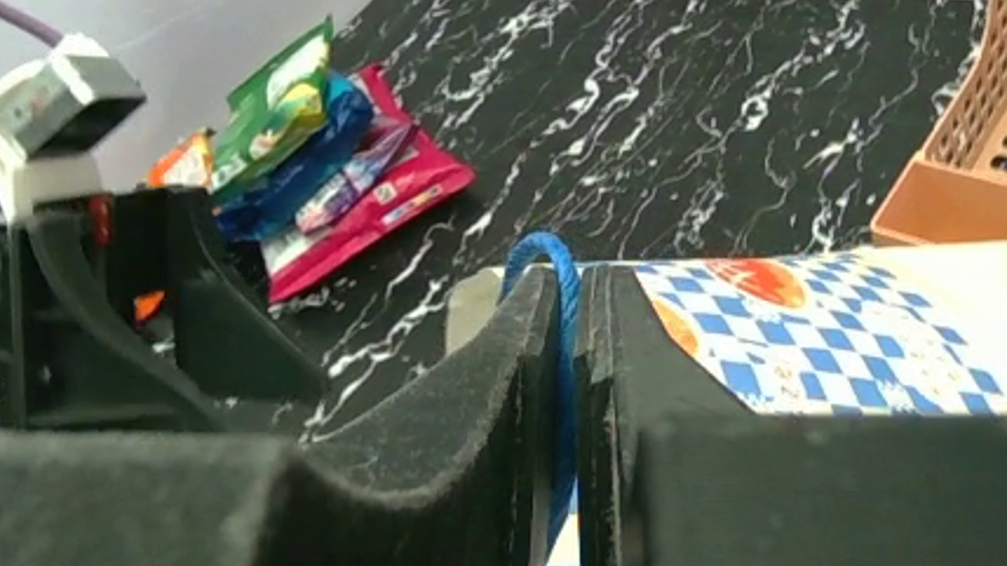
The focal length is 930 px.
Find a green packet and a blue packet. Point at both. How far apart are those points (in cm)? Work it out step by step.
Green packet: at (278, 104), depth ≈ 76.0 cm
Blue packet: at (257, 214), depth ≈ 76.5 cm
Difference across the image ≈ 9.3 cm
Depth difference = 76.5 − 76.0 = 0.5 cm
Straight-line distance = √(difference across the image² + depth difference²) = √(9.3² + 0.5²) = 9.3 cm
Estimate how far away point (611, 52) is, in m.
0.908
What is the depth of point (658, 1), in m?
0.952
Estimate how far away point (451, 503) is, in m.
0.062
